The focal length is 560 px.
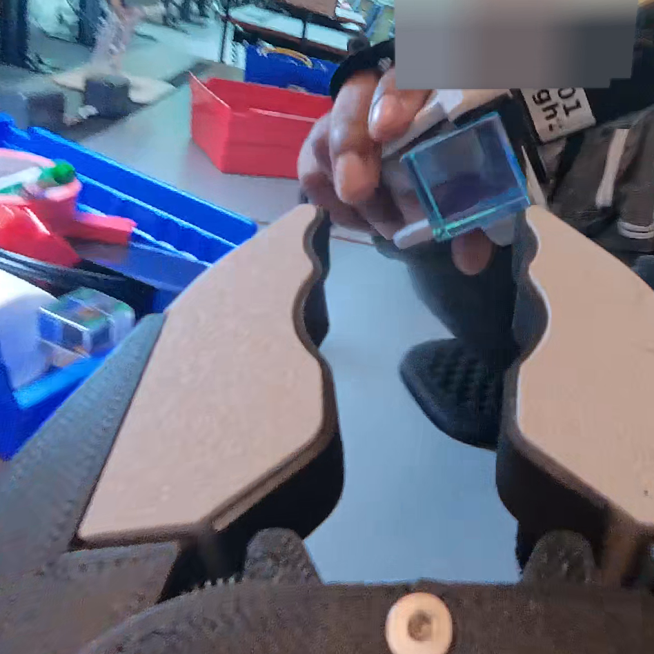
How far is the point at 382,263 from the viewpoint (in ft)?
2.261

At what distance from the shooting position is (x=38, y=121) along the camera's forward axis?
2.599 feet

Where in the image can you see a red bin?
(249, 132)

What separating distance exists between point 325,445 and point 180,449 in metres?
0.018

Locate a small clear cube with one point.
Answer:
(84, 325)

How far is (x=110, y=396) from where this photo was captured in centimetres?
8.6

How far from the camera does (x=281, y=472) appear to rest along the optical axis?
73mm

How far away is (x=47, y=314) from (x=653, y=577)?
383 millimetres

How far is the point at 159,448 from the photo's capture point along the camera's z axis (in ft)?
0.254

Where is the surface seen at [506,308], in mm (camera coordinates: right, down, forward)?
(130, -15, 381)

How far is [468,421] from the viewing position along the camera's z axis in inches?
17.44

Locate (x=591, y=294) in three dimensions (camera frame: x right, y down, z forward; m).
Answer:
(0.047, -0.006, 0.091)

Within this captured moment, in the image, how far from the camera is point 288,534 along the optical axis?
0.216 feet

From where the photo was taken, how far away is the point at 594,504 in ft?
0.208
